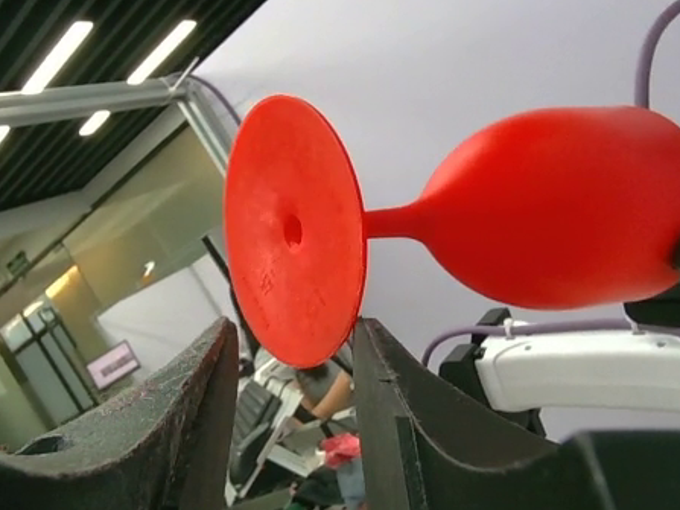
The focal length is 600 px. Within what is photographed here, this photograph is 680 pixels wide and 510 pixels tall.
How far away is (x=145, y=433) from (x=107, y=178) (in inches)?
183.21

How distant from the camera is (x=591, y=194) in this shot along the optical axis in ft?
0.65

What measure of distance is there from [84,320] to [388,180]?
401.3 cm

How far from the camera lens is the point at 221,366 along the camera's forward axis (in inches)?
4.50

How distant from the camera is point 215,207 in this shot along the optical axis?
3.99 meters

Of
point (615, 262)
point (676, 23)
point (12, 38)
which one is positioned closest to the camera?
point (615, 262)

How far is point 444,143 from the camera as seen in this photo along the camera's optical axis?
0.81 metres

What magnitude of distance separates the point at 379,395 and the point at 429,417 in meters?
0.02

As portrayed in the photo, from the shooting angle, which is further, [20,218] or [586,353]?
[20,218]

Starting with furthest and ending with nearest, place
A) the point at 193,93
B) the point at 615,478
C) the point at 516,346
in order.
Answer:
the point at 193,93 > the point at 516,346 > the point at 615,478

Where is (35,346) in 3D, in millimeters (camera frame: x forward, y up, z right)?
(4444, -698, -2326)

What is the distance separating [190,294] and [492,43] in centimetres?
328.0

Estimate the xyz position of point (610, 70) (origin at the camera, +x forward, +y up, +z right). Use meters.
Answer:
(0.696, 0.213, 0.313)

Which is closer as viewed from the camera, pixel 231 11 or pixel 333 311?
pixel 333 311

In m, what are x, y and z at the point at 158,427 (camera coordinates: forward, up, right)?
(0.079, -0.023, -0.024)

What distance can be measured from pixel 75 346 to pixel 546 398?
14.646 ft

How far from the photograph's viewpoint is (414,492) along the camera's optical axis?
7.2cm

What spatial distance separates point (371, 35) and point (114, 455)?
815 mm

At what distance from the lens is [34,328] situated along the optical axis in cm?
443.7

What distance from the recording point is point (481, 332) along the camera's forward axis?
0.50 metres

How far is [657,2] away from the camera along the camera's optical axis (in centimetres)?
65.6

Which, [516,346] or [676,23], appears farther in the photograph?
[676,23]

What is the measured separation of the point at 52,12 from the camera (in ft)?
8.46
